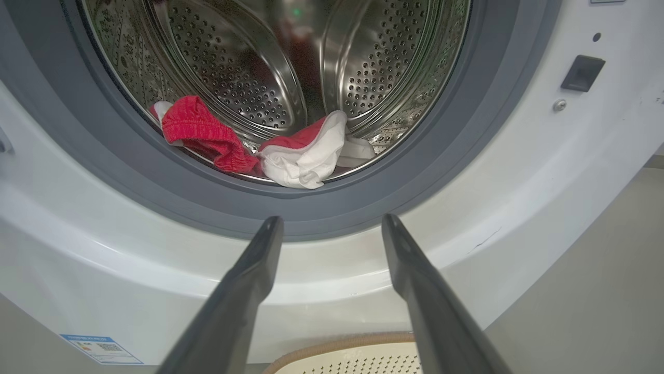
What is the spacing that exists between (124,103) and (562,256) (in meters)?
0.446

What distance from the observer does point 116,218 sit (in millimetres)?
209

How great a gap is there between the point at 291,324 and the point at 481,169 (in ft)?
0.815

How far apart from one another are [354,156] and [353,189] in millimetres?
101

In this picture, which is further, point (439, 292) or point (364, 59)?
point (364, 59)

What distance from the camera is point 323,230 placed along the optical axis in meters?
0.231

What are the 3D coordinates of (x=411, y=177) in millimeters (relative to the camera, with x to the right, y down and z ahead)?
(69, -1, 215)

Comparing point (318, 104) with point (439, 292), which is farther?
point (318, 104)

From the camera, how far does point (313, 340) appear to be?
0.995 feet

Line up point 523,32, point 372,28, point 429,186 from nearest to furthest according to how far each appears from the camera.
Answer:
point 523,32, point 429,186, point 372,28

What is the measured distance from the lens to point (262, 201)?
25.6 centimetres

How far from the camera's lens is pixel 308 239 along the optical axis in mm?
232

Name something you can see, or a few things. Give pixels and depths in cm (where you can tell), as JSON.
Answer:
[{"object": "drum", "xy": [249, 67], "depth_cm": 47.1}, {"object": "grey ring", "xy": [129, 176]}]

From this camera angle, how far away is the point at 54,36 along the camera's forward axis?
0.156 m

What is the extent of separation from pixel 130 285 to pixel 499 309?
0.400 meters

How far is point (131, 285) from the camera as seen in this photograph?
233 mm

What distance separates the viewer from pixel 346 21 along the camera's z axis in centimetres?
43.6

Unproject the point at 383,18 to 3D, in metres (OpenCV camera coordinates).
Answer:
(0.096, -0.291, 0.457)
